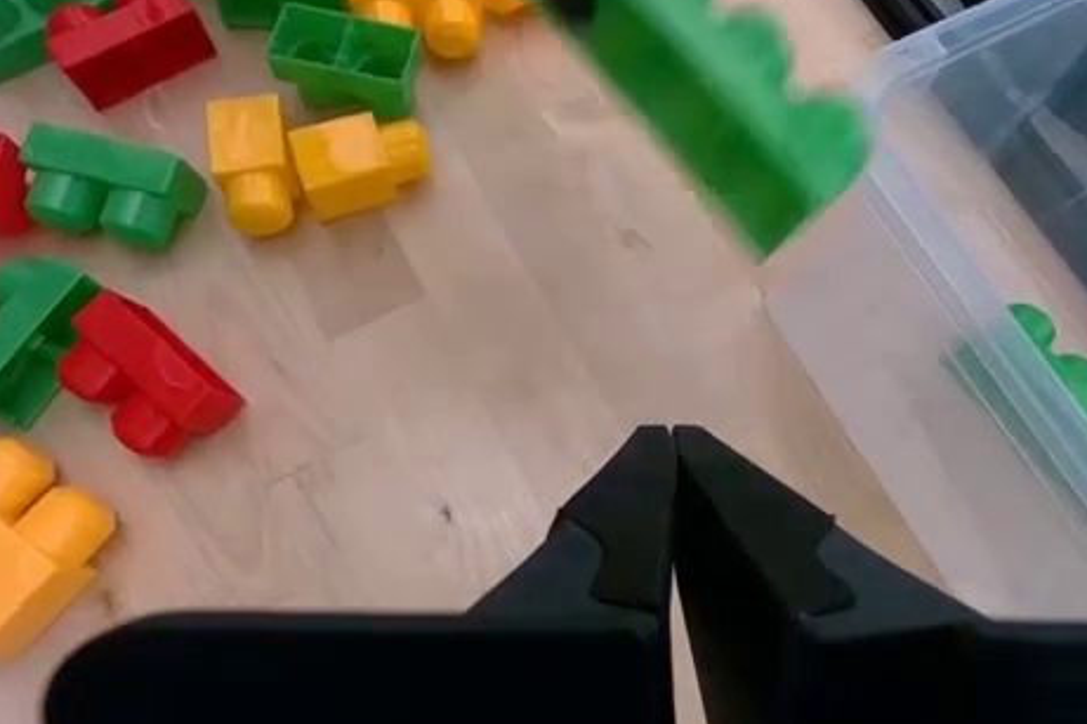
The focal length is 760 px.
How far does the red block at column 123, row 50 lie from the point of view of this shot? Roughly is fine. Answer in a sentence.

The distance from the camera to the red block at column 123, row 50 is 34 cm.

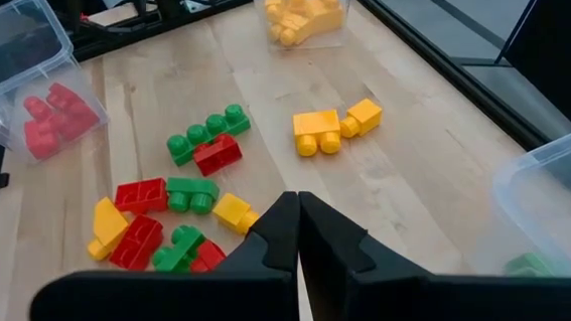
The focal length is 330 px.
How far does the yellow block at column 362, row 120 lie from the point of view of this shot? Roughly is fine. Answer in a sentence.

The distance from the camera to the yellow block at column 362, row 120 is 44 cm.

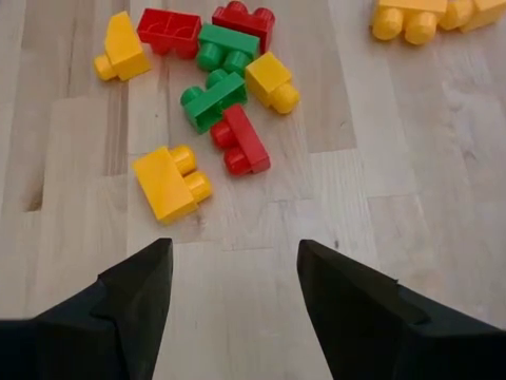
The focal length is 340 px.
How far does the yellow block at column 124, row 62 lie from the point of view of this shot? Roughly is fine. Answer in a sentence.

The distance from the camera to the yellow block at column 124, row 62 is 36 cm.

